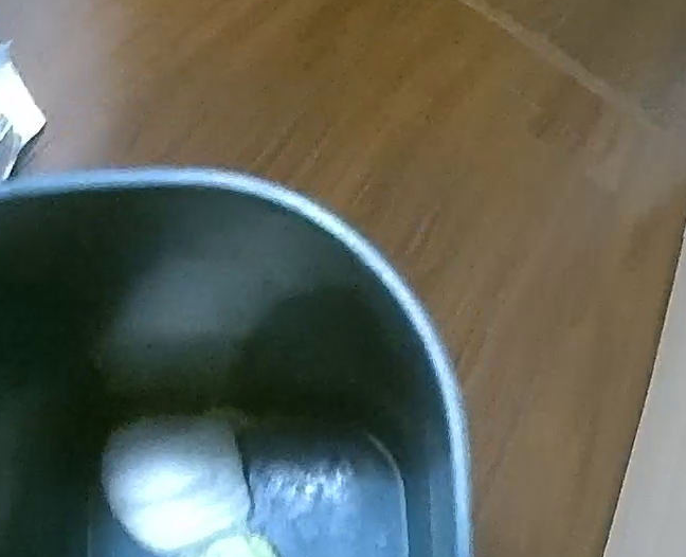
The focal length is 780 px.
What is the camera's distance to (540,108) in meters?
0.86

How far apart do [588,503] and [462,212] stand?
28.7 cm

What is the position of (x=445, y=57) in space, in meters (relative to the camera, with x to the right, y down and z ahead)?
(0.102, -0.241, 0.853)

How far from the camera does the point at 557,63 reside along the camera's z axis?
0.92m

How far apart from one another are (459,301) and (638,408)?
19.1cm

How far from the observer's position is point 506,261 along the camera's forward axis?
730 millimetres

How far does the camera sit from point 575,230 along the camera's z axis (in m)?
0.78

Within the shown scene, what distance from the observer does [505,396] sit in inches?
25.65

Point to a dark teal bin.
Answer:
[443,398]

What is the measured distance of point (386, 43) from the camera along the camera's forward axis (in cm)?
83.7

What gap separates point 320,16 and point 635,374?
19.04 inches

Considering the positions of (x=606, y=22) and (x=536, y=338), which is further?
(x=606, y=22)

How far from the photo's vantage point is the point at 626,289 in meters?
0.76

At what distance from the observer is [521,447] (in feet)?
2.07

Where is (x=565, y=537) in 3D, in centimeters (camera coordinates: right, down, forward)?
(17.5, 20.2, 60.0)

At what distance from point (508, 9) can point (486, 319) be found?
1.493 feet
